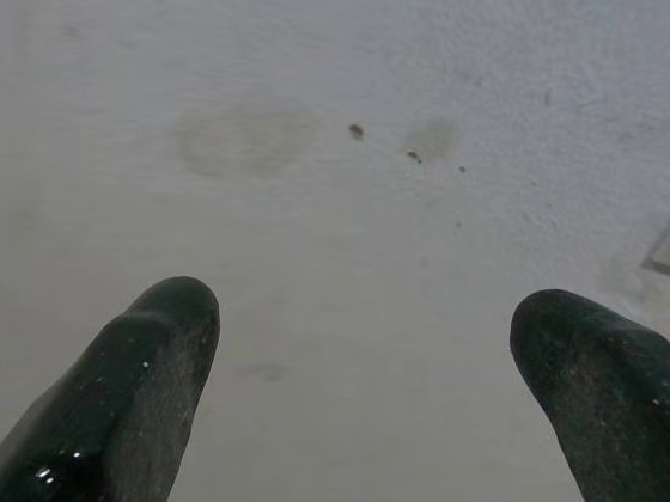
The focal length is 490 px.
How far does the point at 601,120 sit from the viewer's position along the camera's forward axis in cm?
24.0

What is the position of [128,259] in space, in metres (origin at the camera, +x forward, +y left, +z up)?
(0.297, 0.126, -0.006)

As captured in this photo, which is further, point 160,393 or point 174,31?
point 174,31

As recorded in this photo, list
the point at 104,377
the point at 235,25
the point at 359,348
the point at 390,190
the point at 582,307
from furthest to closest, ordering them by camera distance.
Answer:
the point at 359,348 > the point at 390,190 > the point at 235,25 > the point at 582,307 > the point at 104,377

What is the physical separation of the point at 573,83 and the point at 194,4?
182 mm

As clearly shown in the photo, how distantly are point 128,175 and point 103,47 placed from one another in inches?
2.59

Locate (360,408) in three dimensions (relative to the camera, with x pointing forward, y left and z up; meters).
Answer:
(0.343, -0.018, -0.112)

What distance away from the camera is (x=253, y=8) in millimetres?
228

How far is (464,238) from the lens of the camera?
275mm

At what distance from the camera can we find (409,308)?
30.1cm

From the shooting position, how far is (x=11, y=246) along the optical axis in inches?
11.73

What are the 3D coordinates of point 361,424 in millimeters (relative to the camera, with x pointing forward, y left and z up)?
(351, -20, -127)

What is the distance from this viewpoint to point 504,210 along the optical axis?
266 mm

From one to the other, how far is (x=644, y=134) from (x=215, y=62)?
0.701ft

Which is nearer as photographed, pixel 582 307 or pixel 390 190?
pixel 582 307

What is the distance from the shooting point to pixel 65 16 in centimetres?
23.4

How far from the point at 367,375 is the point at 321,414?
0.167 feet

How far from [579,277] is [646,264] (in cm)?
3.6

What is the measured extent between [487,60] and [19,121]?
24.3cm

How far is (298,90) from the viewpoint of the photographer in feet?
0.802

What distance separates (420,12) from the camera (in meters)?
0.224

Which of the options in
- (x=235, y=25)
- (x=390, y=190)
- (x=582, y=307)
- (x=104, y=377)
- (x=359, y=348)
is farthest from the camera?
(x=359, y=348)

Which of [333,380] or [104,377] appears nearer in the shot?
[104,377]
